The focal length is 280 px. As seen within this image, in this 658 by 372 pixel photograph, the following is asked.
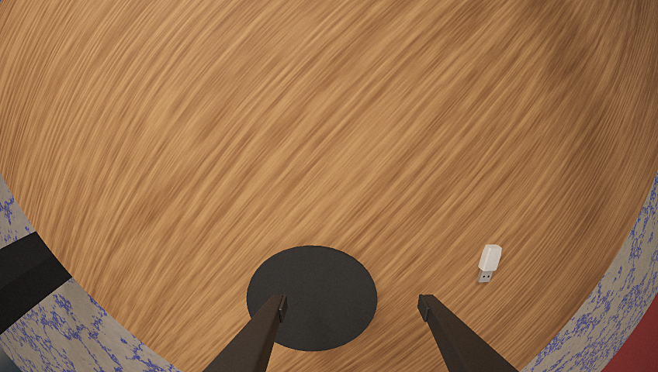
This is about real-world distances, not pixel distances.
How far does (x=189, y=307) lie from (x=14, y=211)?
6.899 feet

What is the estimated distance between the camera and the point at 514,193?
193 millimetres

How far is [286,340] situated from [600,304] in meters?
2.84

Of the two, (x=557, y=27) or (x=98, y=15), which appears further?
(x=557, y=27)

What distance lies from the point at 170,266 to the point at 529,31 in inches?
13.81

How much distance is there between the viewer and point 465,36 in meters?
0.17

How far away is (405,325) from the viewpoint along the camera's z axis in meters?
0.21

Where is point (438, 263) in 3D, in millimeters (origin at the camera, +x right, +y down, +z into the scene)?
(85, 61, 200)

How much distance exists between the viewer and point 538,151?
0.614ft

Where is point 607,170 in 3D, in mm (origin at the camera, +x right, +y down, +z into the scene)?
(308, -17, 198)

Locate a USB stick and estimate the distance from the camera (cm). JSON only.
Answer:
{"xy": [489, 262], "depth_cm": 19.4}

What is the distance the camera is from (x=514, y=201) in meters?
0.19

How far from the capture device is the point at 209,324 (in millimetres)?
200

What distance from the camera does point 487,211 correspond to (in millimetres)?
194

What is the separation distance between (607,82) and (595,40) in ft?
0.15

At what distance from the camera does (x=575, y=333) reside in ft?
4.79

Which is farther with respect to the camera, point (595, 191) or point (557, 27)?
point (595, 191)

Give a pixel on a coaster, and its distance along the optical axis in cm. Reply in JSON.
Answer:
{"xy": [316, 296], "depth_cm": 19.4}

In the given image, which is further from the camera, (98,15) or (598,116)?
(598,116)
